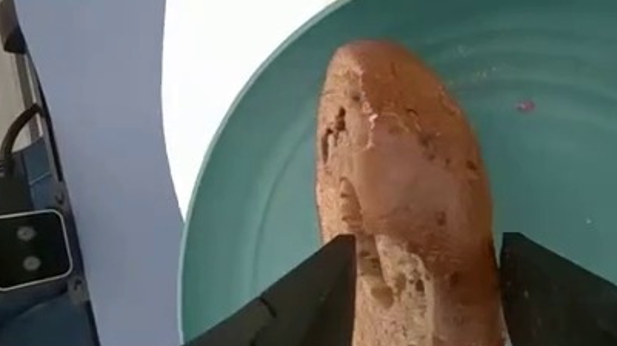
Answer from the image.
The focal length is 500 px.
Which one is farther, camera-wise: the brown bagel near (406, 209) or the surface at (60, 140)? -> surface at (60, 140)
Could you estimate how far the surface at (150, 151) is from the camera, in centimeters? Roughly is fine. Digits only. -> 28
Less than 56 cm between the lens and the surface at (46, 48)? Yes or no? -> yes
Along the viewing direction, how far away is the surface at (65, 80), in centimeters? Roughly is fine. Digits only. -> 32
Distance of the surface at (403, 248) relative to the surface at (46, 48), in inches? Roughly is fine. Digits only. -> 12
